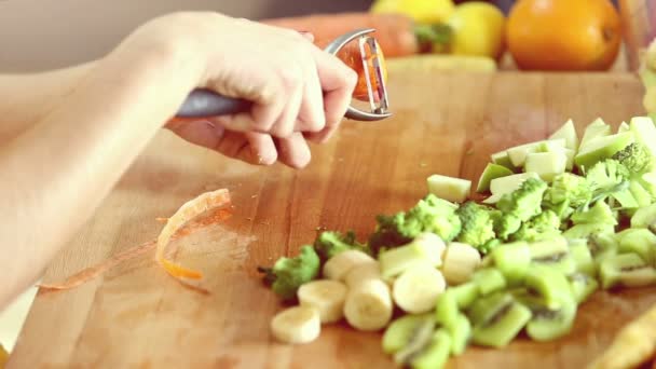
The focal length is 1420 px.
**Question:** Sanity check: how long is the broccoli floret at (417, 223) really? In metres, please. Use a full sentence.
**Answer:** From one end to the other, the broccoli floret at (417, 223) is roughly 0.060m.

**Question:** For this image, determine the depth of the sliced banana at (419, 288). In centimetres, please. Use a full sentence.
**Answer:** Relative to the camera, the sliced banana at (419, 288) sits at a depth of 88.9cm.

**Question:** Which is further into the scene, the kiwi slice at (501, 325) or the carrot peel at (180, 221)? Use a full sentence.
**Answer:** As for the kiwi slice at (501, 325) and the carrot peel at (180, 221), the farther away is the carrot peel.

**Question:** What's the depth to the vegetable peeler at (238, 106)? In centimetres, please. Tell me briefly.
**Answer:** The vegetable peeler at (238, 106) sits 93.0cm from the camera.

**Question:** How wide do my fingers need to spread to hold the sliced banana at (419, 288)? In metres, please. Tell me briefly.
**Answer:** The sliced banana at (419, 288) has a width of 0.029m.

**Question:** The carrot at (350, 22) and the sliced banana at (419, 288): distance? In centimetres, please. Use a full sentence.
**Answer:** A straight line from the carrot at (350, 22) to the sliced banana at (419, 288) would be 60.1cm long.

